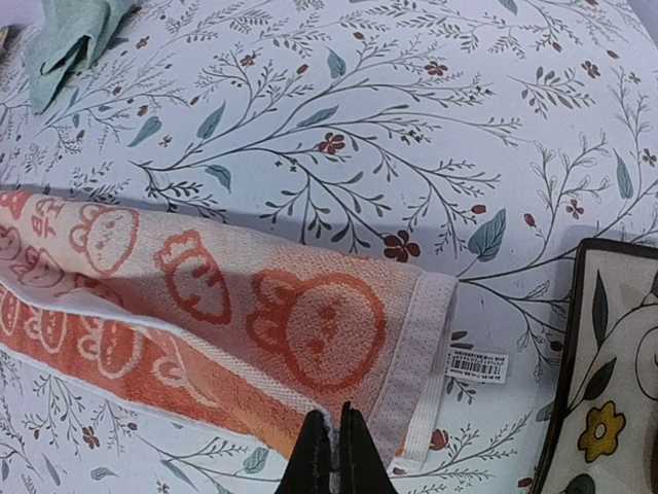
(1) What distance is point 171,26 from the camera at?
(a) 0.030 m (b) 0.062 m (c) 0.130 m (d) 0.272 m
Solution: d
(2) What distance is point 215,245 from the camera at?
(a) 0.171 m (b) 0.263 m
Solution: a
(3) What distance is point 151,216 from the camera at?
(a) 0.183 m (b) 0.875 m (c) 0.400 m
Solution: a
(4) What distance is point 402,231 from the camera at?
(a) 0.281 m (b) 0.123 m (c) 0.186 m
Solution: c
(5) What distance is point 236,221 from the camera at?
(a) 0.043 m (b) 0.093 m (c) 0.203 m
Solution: c
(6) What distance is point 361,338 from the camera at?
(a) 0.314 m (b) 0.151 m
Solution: b
